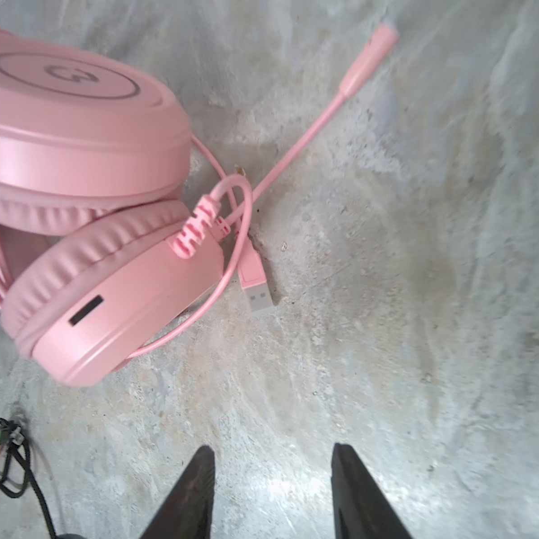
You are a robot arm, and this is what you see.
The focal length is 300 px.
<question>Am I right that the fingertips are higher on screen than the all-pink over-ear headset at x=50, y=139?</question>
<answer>no</answer>
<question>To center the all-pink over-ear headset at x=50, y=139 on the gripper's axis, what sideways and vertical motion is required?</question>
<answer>left: 2.9 inches, up: 3.3 inches</answer>
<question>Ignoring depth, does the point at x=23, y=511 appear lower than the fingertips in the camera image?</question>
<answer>yes</answer>
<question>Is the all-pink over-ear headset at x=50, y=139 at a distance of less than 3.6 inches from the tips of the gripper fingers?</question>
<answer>no</answer>
